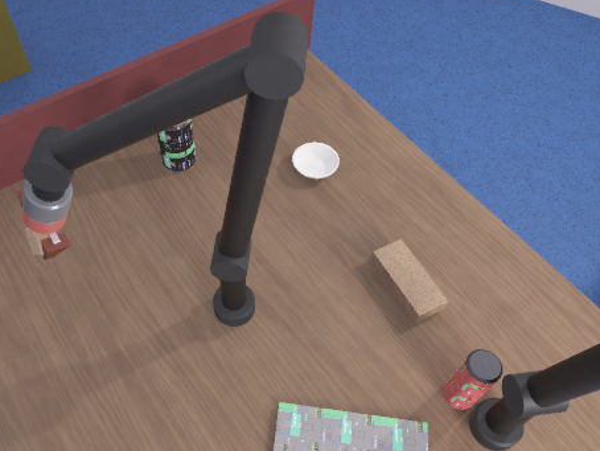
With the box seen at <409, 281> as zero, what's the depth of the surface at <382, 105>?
142.3 cm.

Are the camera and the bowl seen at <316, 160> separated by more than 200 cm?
No.

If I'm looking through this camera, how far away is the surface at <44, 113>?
108.8 cm.

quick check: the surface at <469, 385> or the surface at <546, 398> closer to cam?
The surface at <546, 398>.

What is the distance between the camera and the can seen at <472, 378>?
85.7 cm.

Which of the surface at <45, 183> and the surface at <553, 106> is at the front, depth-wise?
The surface at <45, 183>.

